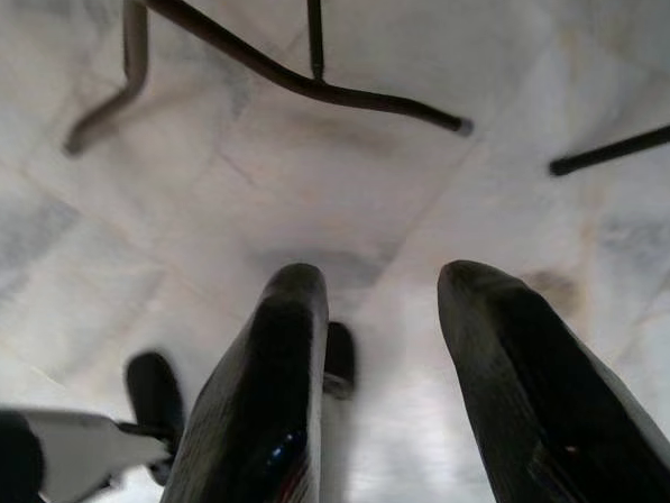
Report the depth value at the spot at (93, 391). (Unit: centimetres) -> Approximately 69.0 centimetres.
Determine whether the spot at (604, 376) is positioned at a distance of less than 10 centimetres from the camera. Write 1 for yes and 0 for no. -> 1
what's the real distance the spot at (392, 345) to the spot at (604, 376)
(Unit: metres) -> Approximately 0.600 metres.
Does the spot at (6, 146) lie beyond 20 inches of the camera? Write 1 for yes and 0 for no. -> 1
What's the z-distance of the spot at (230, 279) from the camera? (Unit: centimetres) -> Approximately 68.6 centimetres.
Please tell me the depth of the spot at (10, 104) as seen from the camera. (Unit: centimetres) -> Approximately 82.0 centimetres.
